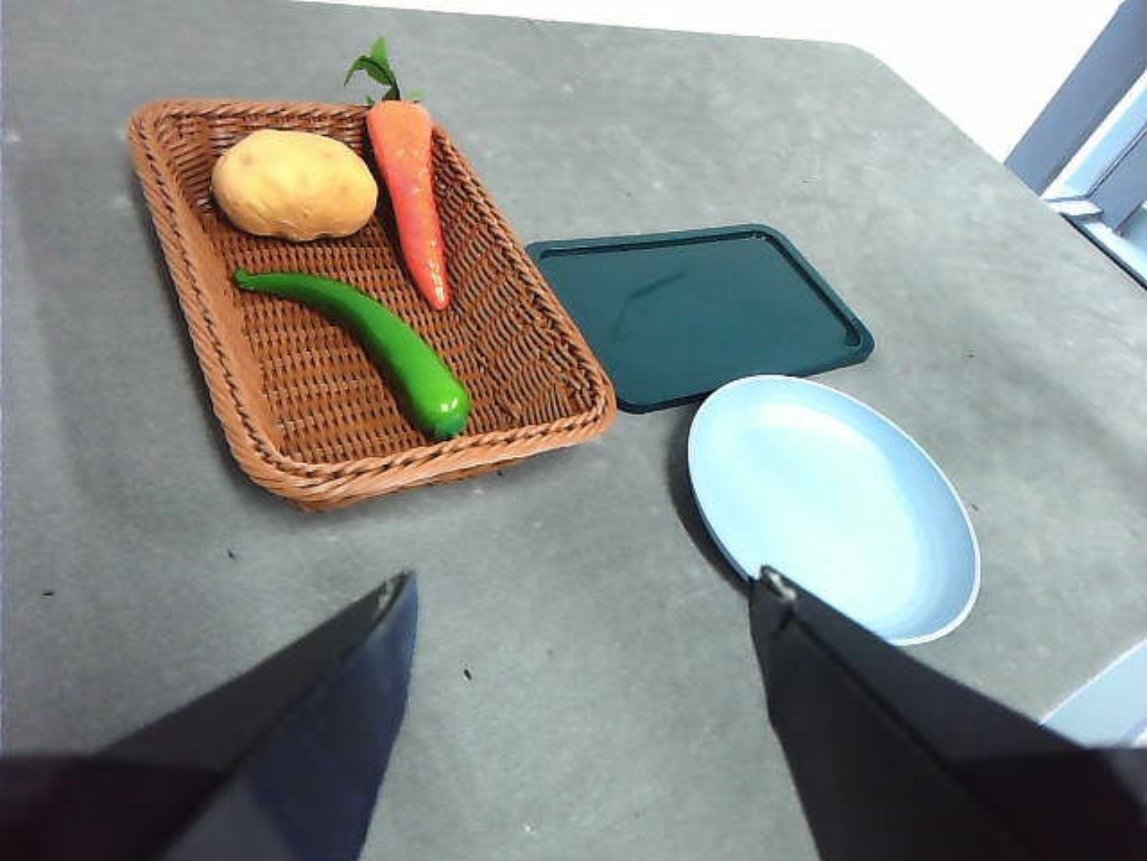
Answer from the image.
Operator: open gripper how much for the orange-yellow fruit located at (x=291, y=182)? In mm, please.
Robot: 62 millimetres
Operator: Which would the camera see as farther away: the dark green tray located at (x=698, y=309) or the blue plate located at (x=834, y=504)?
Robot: The dark green tray is deeper.
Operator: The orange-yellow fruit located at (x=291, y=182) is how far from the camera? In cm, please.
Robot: 46.6 centimetres from the camera.
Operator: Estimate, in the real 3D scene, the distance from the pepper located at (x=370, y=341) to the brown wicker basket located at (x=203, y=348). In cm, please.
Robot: Straight line: 9.7 centimetres.
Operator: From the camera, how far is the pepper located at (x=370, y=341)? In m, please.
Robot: Approximately 0.448 metres.
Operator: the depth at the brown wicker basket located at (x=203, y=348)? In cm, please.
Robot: About 36.8 centimetres.
